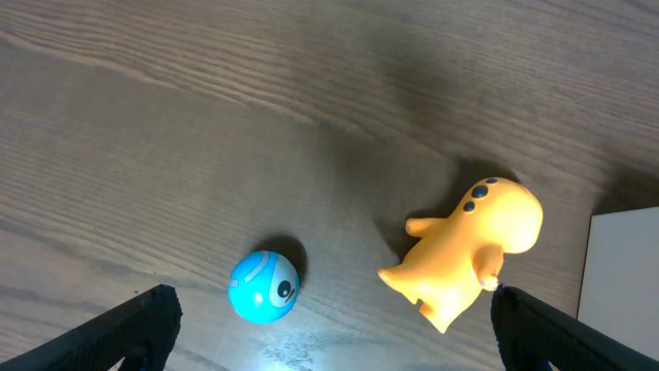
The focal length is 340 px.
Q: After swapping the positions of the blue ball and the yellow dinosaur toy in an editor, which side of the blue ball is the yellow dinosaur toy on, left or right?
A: Left.
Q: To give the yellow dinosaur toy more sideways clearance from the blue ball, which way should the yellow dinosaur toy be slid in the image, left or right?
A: Right.
